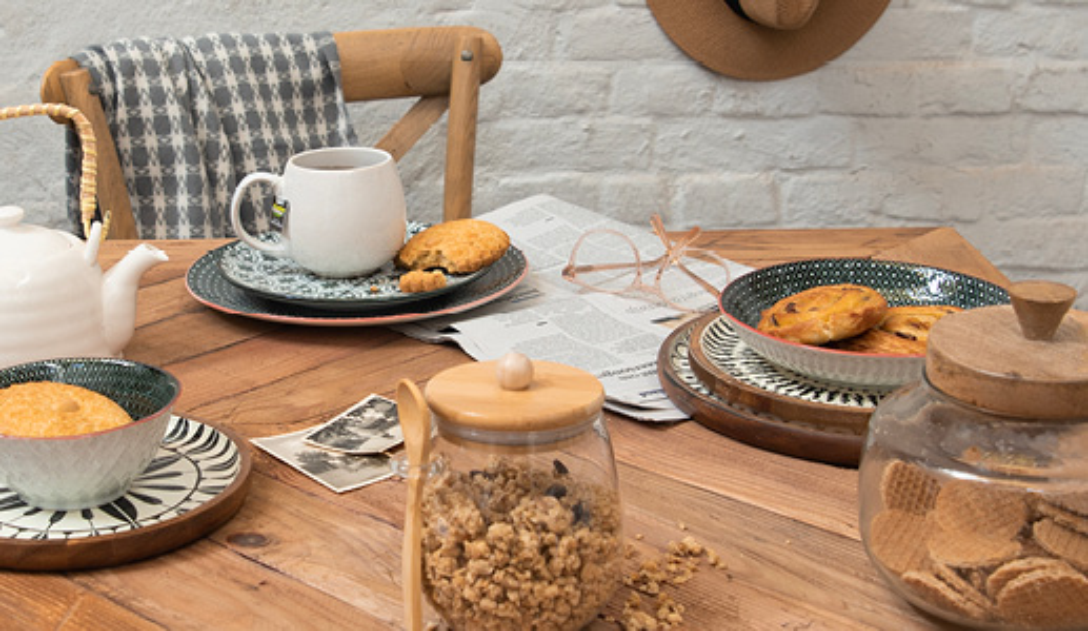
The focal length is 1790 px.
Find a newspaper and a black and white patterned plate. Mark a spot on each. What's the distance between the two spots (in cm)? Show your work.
Newspaper: pixel (577, 310), depth ~ 141.6 cm
Black and white patterned plate: pixel (320, 287), depth ~ 140.6 cm
Gap in the image plane ~ 20.3 cm
Depth gap = 141.6 - 140.6 = 1.0 cm
Distance = sqrt(gap in the image plane**2 + depth gap**2) = sqrt(20.3**2 + 1.0**2) = 20.3 cm
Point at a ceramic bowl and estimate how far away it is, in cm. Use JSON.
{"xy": [853, 272], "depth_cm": 134.9}
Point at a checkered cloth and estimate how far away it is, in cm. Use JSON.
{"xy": [211, 123], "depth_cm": 182.6}
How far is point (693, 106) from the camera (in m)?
2.23
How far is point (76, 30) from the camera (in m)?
2.06
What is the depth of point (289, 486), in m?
1.12
